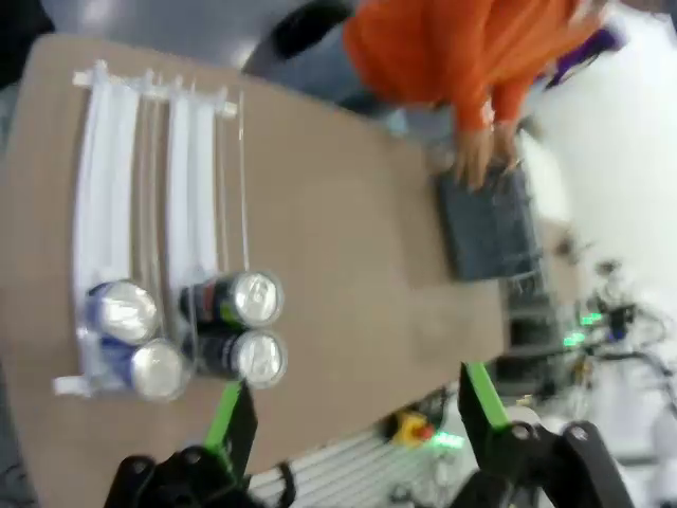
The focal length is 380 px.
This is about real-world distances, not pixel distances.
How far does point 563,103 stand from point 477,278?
438.5 centimetres

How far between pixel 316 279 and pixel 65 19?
1.412m

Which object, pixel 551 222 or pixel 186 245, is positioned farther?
pixel 551 222

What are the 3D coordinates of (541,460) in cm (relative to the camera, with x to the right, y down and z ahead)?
(5.2, 5.0, 8.5)

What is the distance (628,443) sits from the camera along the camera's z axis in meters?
2.376

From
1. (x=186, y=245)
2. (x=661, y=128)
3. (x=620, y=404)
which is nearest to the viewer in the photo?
(x=186, y=245)

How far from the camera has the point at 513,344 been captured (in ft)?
9.032

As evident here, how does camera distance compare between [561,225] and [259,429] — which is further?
[561,225]

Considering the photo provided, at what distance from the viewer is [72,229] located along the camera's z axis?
1.132 feet

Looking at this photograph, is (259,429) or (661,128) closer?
(259,429)

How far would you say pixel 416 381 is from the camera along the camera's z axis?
29.44 inches

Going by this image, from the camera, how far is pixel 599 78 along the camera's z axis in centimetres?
351.7

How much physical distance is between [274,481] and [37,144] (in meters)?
0.670

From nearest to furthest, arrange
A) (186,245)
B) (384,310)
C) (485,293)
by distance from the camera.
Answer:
(186,245)
(384,310)
(485,293)

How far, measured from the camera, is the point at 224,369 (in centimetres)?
34.3

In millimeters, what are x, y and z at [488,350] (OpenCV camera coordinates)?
(398, 217, 1009)

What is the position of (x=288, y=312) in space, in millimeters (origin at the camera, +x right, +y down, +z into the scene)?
(-85, 57, 549)

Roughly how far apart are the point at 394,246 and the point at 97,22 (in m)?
1.394

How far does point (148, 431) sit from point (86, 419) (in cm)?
7.8

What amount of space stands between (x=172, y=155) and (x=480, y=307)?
0.854 meters

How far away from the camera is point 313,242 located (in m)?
0.603

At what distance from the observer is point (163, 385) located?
0.914 ft

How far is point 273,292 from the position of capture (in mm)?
359
